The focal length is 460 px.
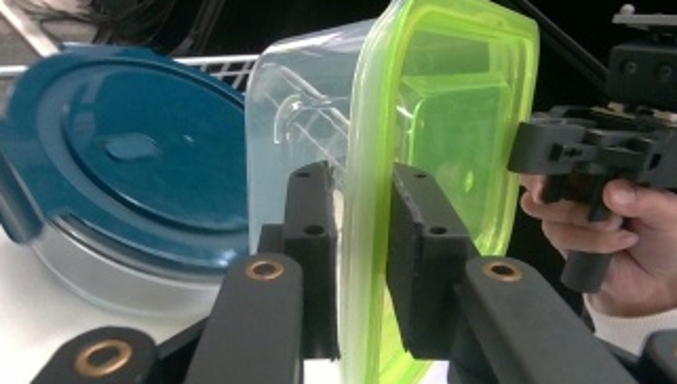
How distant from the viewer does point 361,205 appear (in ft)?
0.345

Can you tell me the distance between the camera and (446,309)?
3.37 inches

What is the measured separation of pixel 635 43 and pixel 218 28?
4.368ft

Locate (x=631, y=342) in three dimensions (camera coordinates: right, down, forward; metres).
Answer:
(0.199, 0.102, 0.309)

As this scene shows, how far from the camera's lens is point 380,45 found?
0.336 feet

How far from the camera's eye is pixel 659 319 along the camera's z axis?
0.974 ft

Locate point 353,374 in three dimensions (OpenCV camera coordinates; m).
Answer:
(0.004, 0.049, 0.121)

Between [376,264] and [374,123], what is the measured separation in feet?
0.107

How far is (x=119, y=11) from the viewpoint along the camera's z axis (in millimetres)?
1634

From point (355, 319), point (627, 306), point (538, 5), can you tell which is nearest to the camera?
point (355, 319)

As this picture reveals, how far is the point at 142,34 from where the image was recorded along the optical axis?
161.9cm

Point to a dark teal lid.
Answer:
[123, 167]

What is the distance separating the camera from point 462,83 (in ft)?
0.650

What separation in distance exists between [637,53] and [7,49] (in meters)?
1.695

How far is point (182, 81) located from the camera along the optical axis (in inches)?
10.22

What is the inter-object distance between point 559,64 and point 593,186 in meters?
1.016

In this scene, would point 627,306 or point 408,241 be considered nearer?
point 408,241

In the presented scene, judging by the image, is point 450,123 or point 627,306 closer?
point 450,123
